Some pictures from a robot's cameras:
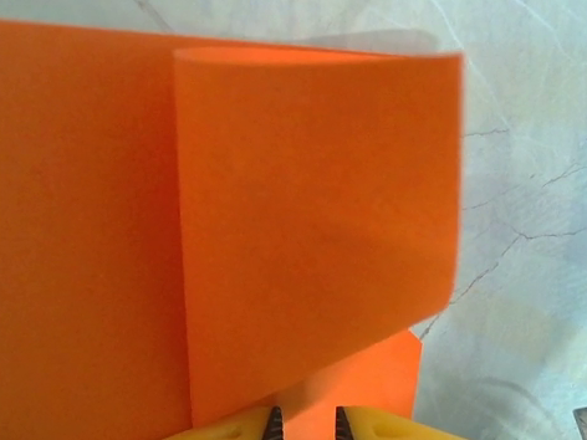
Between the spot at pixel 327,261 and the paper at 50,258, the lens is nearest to the paper at 50,258.
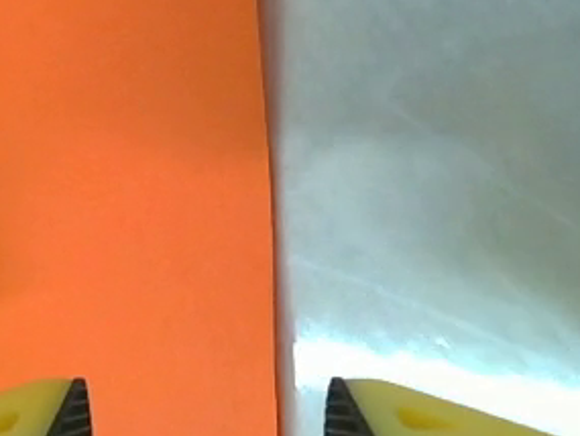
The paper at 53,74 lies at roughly 127 millimeters from the camera.
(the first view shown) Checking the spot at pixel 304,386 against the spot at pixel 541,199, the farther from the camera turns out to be the spot at pixel 541,199.
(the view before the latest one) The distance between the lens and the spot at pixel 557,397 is 218 millimeters.
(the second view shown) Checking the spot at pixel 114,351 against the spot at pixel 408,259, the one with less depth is the spot at pixel 408,259.
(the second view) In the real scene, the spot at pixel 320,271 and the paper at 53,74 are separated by 54 millimeters, point to point.
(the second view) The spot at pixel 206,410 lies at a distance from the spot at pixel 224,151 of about 47 millimeters.
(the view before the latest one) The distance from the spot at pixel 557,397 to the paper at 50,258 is 234 millimeters.
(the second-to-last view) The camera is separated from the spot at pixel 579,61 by 135 millimeters.
